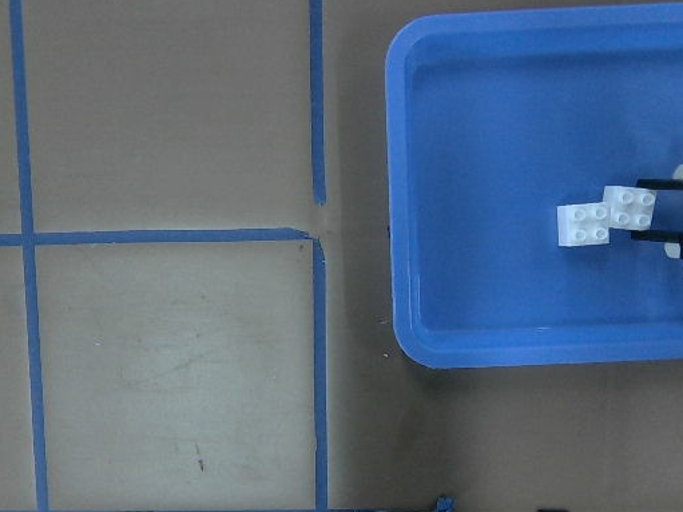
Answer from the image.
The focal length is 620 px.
Which way, right or left, should you tell someone standing behind the camera and facing the same way to turn so the white block at [583, 222] is straight ahead? right
In photo terms, if a rope tied to the white block at [583, 222] is pulled rightwards, does the white block at [583, 222] move away from the centre or toward the centre? away from the centre
